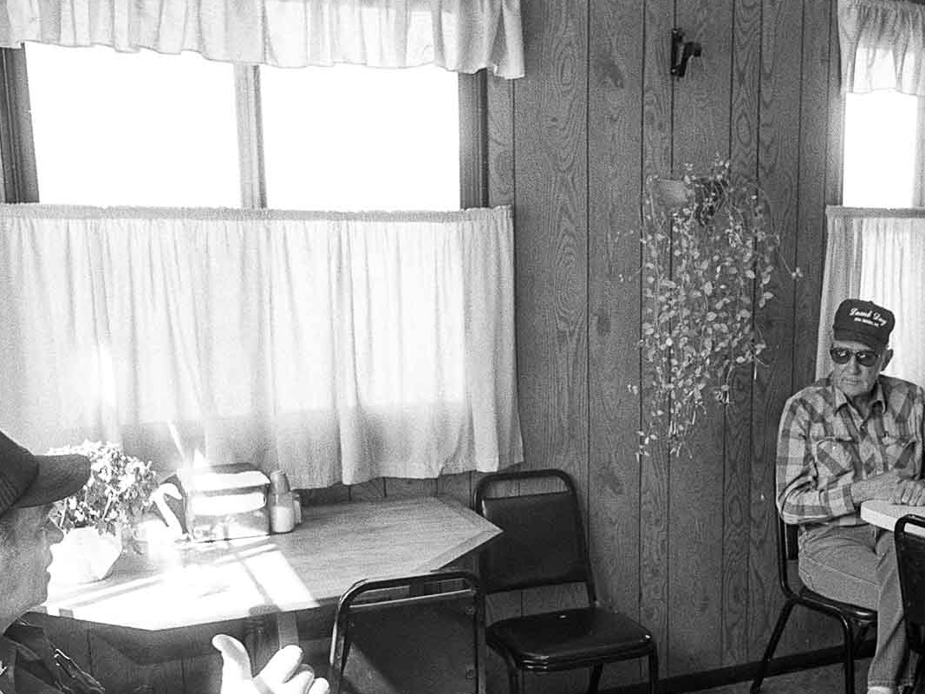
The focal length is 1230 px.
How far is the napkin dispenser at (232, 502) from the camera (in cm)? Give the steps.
Opposite edges: (185, 502), (269, 502)
True size ≈ 22.3 cm
Size in pixels = 269 - 185 = 84 px
Distance = focal length × true size / size in pixels = 1230 × 22.3 / 84 = 326.5 cm
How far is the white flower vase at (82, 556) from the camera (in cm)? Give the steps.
Opposite edges: (52, 550), (123, 550)
True size ≈ 16.7 cm
Size in pixels = 123 - 52 = 71 px
Distance = focal length × true size / size in pixels = 1230 × 16.7 / 71 = 289.3 cm
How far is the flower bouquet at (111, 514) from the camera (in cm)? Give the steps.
Opposite edges: (100, 442), (100, 580)
True size ≈ 33.0 cm
Size in pixels = 580 - 442 = 138 px
Distance = focal length × true size / size in pixels = 1230 × 33.0 / 138 = 294.1 cm
